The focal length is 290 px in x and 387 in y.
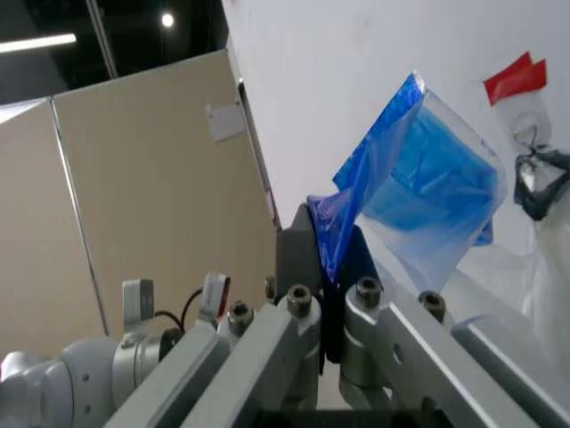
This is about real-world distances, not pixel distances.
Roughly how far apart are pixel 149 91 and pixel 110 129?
32.6cm

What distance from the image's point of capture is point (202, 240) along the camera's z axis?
79.27 inches

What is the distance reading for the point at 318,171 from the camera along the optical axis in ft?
2.481

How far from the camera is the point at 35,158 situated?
1778 mm

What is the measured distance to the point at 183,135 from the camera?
205.2cm

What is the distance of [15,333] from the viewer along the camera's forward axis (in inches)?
66.85

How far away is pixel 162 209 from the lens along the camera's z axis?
1949 mm

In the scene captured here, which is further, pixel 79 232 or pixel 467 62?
pixel 79 232

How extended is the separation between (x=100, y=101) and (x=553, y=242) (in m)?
2.268

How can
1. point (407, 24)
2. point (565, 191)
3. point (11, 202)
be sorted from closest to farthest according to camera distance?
1. point (565, 191)
2. point (407, 24)
3. point (11, 202)

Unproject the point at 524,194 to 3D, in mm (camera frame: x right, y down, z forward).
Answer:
(283, -19, 330)

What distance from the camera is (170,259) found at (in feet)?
6.354

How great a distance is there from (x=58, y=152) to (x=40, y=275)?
591 mm

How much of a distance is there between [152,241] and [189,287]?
1.106 feet

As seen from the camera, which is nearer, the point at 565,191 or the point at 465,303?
the point at 565,191

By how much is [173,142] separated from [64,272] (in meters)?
0.925

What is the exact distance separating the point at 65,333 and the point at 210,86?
1.575 metres

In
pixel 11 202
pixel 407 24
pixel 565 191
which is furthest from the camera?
pixel 11 202

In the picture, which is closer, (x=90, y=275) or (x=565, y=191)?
(x=565, y=191)

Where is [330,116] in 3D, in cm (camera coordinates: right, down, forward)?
(11.1, -17.2, 65.9)

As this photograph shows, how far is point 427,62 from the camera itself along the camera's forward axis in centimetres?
43.4

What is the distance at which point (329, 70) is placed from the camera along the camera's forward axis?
0.629 metres

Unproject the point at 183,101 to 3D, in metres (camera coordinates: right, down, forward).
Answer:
(-0.728, -0.628, 2.079)
